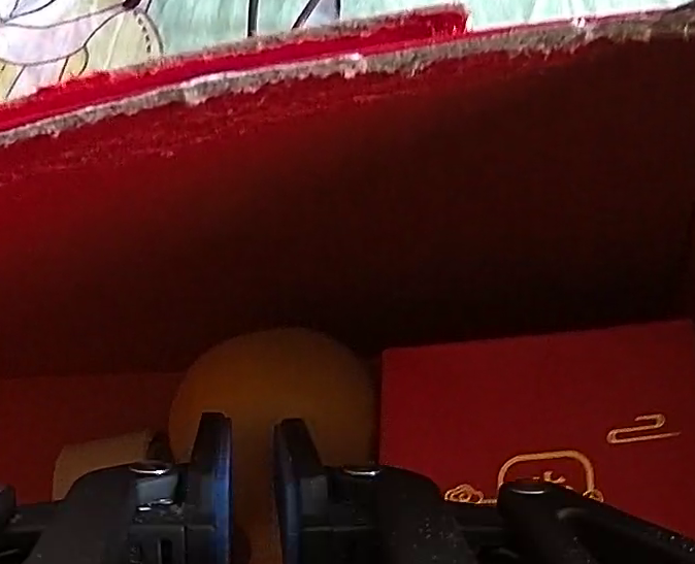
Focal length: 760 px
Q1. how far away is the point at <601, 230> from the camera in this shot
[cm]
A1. The camera is 16.4cm from the point at <601, 230>.

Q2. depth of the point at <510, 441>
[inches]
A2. It's about 6.8in away.

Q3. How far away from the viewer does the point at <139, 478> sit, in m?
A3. Depth: 0.092m.

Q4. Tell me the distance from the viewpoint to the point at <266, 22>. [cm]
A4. Looks like 31.9cm.

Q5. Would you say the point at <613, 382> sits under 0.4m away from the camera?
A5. yes

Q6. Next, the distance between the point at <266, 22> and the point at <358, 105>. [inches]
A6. 8.1in

